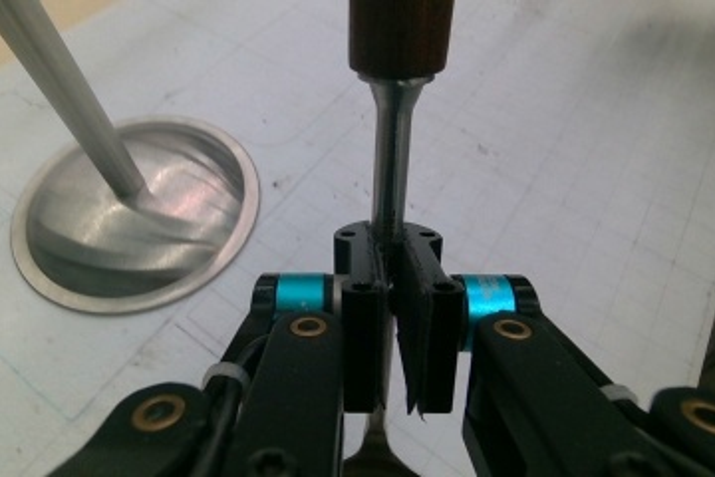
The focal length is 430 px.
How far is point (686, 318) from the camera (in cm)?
23.9
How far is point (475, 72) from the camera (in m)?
0.349
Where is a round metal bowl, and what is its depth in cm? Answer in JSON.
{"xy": [114, 255], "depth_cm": 24.4}
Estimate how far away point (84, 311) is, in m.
0.227
